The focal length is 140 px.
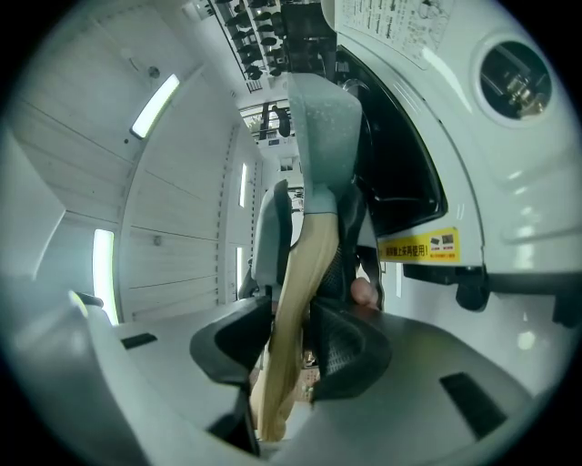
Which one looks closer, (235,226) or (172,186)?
(172,186)

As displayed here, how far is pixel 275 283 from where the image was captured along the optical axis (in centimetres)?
11.2

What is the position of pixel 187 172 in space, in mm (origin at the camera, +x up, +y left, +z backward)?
(977, 1681, -1851)

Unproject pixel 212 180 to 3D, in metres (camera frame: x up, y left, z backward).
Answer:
(1.049, 1.590, -2.502)

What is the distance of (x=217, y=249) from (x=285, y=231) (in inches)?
118.86

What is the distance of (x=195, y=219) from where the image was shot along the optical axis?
2082mm

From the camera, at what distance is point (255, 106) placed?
15.619 feet

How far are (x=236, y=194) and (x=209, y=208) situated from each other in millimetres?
964

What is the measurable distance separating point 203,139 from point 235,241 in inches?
93.77

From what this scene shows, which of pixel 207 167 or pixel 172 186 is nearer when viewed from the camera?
pixel 172 186

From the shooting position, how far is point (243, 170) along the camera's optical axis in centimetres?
317.9

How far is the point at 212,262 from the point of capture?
2473mm

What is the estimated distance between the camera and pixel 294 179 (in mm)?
4219

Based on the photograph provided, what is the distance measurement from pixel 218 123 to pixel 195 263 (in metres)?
3.056

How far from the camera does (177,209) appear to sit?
5.632 feet

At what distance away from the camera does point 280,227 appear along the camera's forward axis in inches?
3.01

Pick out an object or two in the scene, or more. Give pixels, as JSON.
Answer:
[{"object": "yellow label", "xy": [417, 245]}, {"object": "pan", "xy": [326, 136]}, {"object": "handle", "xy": [292, 319]}]

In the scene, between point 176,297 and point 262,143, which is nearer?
point 176,297
